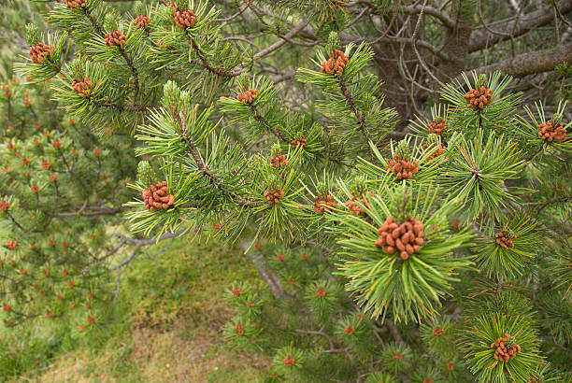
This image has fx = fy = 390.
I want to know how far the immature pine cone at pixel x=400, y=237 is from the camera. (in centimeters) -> About 26.4 centimeters.
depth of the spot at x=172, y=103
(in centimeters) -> About 31.6 centimeters.
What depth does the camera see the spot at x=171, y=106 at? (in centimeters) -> About 31.6 centimeters.
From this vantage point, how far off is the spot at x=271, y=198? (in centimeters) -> About 36.7 centimeters.
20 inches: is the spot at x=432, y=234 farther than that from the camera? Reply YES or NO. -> NO.
